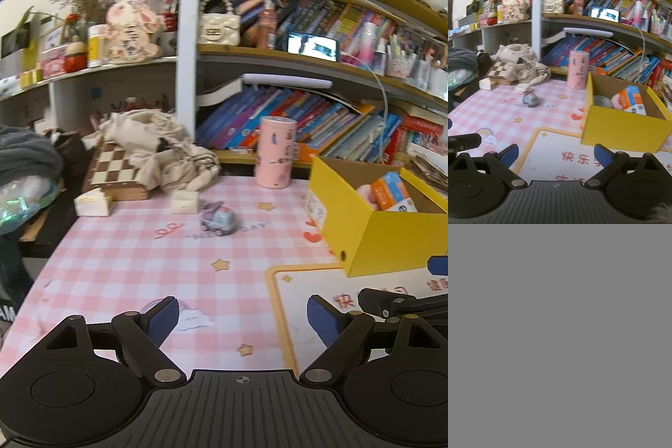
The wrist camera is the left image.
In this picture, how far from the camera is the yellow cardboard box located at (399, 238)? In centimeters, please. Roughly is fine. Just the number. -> 32
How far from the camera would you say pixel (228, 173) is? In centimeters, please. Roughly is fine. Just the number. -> 69
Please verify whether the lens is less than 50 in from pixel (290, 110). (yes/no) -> Yes
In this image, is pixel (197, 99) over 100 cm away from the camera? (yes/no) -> No
